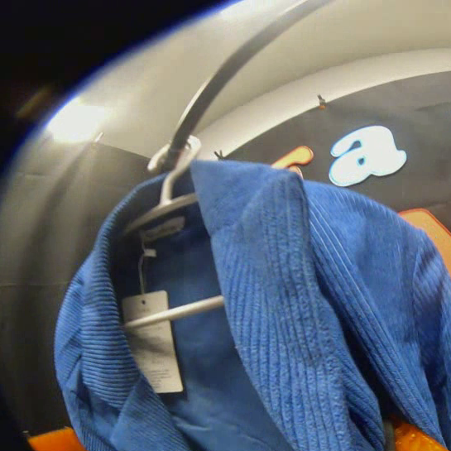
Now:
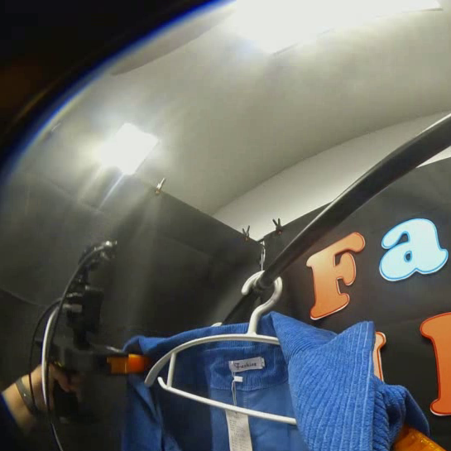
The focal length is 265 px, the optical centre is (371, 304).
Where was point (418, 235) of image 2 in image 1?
[372, 141]
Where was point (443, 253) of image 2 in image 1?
[401, 154]
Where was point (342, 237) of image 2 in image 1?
[287, 152]
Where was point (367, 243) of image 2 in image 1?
[315, 154]
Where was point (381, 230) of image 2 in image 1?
[331, 141]
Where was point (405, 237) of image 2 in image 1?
[358, 143]
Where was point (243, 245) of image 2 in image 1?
hidden
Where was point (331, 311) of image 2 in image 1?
hidden
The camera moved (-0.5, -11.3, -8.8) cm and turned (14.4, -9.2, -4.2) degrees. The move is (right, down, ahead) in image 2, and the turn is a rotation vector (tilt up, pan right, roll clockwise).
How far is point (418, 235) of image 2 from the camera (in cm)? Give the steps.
Match in image 1: (372, 141)
Lens distortion: too large to triangulate
Depth by eye: about 89.9 cm
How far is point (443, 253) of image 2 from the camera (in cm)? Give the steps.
Match in image 1: (401, 154)
Lens distortion: too large to triangulate
Depth by eye: about 82.5 cm
